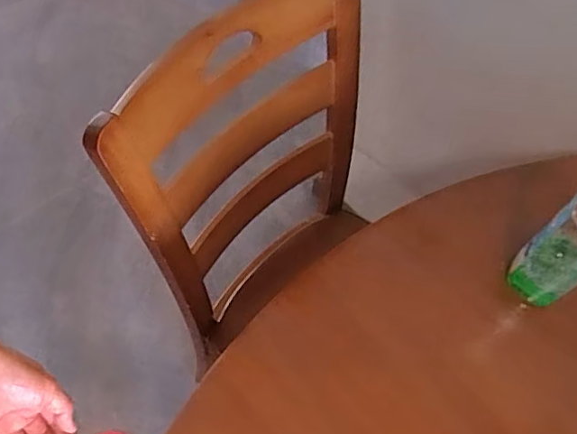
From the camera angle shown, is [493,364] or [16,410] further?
[493,364]

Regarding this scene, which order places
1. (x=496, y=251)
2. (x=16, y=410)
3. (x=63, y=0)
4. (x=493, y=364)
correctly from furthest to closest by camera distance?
(x=63, y=0) > (x=496, y=251) > (x=493, y=364) > (x=16, y=410)

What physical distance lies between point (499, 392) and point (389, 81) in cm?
71.1

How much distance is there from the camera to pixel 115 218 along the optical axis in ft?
4.363

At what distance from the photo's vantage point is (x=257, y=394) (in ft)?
1.705

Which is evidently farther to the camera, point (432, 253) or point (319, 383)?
point (432, 253)

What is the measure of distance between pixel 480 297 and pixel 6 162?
1.361 m

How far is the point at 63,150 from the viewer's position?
144.2cm

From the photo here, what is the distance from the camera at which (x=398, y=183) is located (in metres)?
1.186

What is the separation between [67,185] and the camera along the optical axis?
4.595 feet

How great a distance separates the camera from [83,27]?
1790mm

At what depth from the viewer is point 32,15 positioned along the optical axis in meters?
1.852

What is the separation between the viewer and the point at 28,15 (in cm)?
185.3

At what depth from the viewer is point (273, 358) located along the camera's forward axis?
20.97 inches

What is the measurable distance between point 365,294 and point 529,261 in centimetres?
16.4

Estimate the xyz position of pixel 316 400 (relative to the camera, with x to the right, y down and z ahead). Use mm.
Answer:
(24, 168, 521)

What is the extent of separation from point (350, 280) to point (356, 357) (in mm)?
79

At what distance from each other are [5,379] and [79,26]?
1.663m

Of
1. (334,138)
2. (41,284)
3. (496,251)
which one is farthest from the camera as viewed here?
(41,284)

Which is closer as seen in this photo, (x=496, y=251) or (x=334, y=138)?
(x=496, y=251)

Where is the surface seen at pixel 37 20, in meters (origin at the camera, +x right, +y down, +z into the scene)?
(-0.920, -0.719, 1.844)

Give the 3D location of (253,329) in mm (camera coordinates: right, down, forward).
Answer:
(-36, 110, 541)

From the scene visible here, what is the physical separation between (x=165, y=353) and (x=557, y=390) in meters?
0.863
